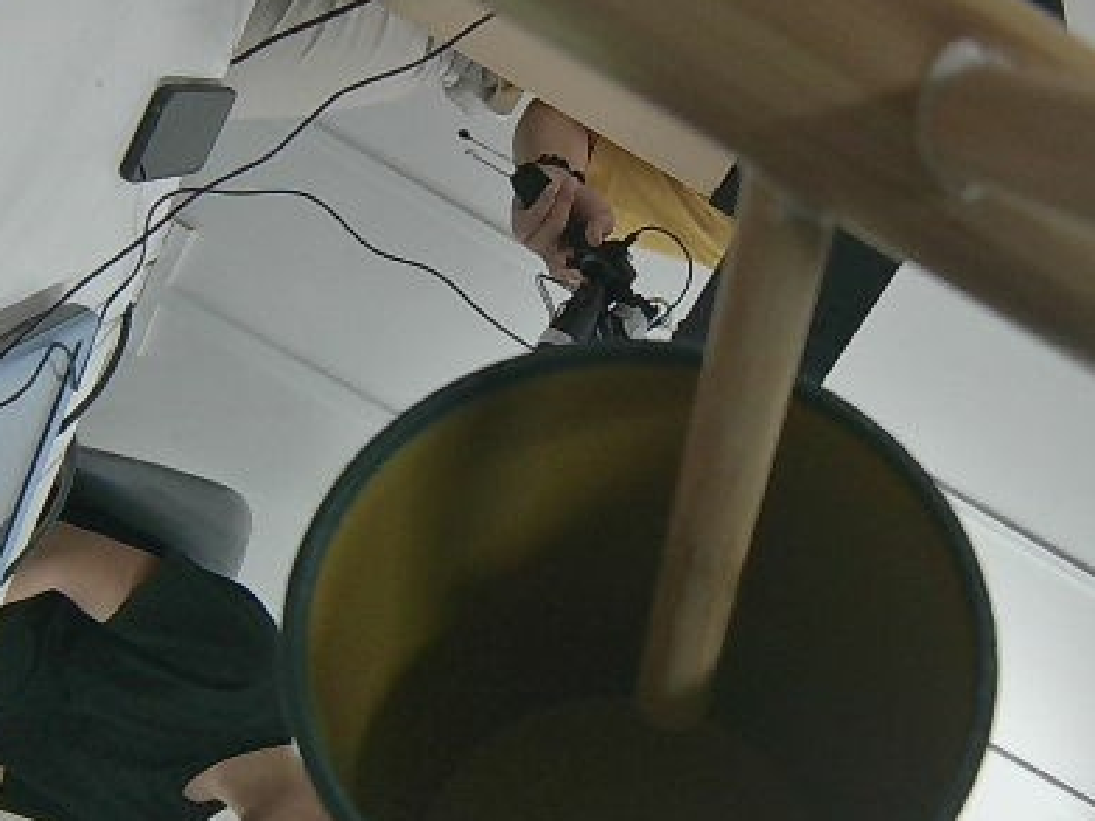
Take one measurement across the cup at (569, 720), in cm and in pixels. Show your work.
True size ~ 7.1 cm
Opposite edges: (292, 720), (989, 720)
Apparent size = 989 - 292 = 697 px
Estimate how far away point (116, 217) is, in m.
1.019
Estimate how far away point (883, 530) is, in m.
0.155
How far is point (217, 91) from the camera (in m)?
1.062
